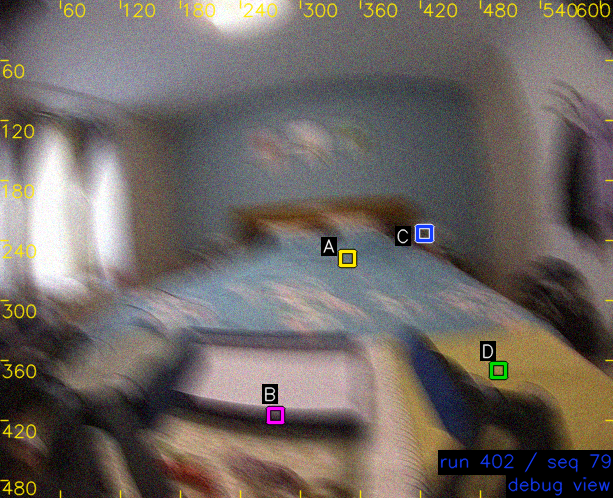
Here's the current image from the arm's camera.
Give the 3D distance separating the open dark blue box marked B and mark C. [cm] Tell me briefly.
roughly 242 cm
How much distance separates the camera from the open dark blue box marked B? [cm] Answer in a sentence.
I'd say 22 cm.
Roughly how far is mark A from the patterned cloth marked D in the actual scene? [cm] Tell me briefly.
Estimated: 151 cm.
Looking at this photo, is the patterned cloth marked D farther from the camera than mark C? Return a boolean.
False
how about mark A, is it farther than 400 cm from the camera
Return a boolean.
False
